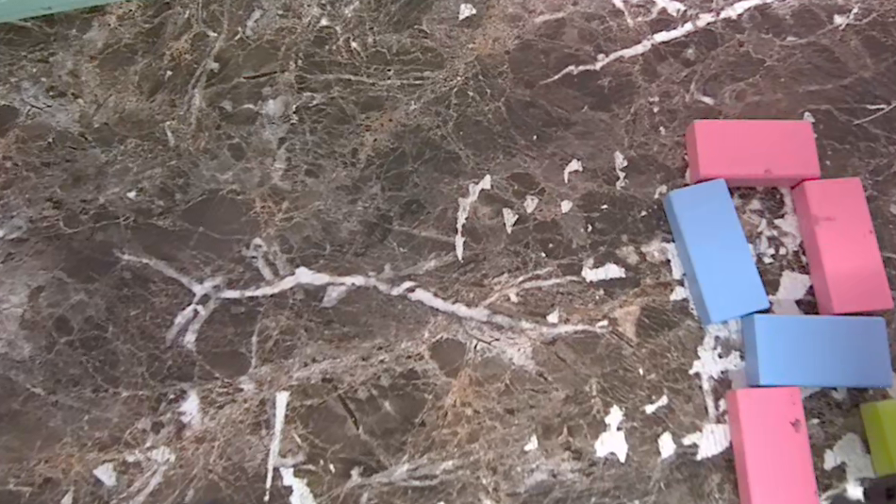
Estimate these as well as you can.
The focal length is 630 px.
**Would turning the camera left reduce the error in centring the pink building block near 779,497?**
no

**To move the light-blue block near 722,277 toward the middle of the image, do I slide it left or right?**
left

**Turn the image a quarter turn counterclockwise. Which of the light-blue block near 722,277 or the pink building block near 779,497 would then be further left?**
the light-blue block

